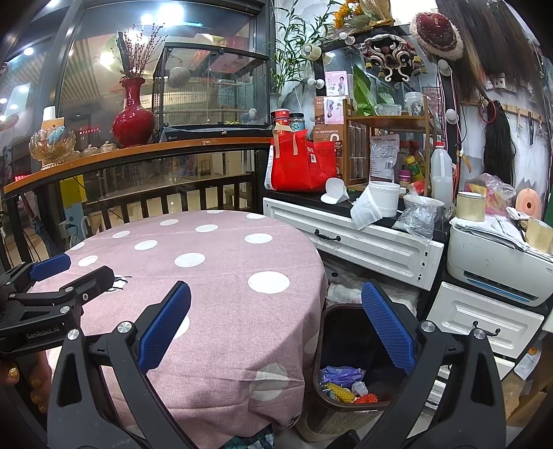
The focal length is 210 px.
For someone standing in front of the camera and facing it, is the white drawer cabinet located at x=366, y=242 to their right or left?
left
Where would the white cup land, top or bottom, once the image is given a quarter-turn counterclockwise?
top
